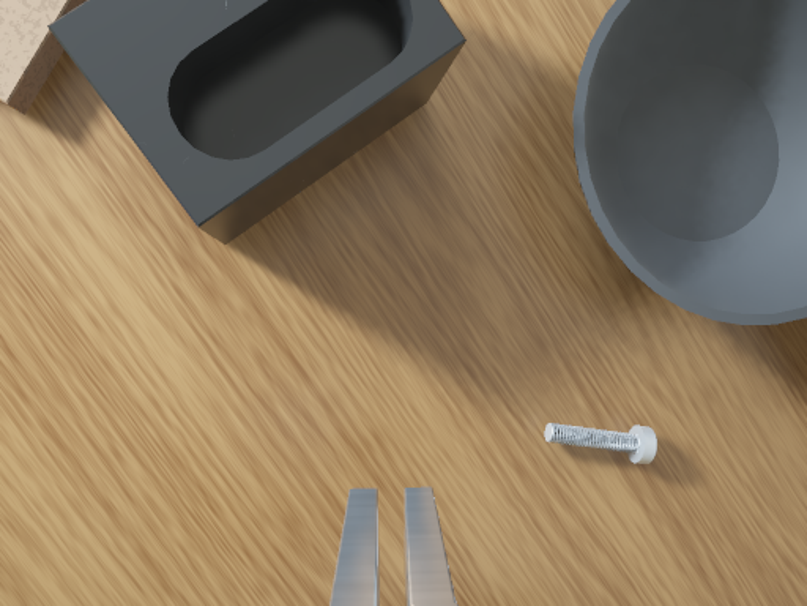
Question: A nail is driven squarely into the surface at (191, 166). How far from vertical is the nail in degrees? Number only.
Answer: 0

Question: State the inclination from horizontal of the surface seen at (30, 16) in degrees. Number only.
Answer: 0

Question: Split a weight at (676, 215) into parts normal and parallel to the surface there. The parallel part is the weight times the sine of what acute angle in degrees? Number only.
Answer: 0

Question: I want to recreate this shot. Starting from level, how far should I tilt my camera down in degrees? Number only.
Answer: 82

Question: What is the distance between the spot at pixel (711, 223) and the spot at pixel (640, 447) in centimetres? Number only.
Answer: 7.3

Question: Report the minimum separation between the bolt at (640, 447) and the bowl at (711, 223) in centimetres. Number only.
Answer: 4.1

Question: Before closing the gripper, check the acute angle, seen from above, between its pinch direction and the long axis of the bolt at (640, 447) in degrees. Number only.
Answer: 10

